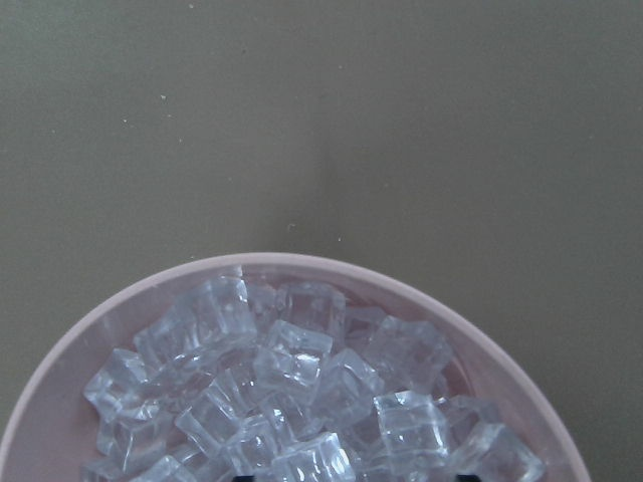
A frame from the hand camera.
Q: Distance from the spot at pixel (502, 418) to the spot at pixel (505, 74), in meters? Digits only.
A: 0.157
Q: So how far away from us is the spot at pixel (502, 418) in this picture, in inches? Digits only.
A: 6.8
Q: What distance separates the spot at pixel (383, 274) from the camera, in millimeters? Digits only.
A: 236
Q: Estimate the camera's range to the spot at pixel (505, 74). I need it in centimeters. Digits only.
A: 22.6
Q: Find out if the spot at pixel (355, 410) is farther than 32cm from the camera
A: no
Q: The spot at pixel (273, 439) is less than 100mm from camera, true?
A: no
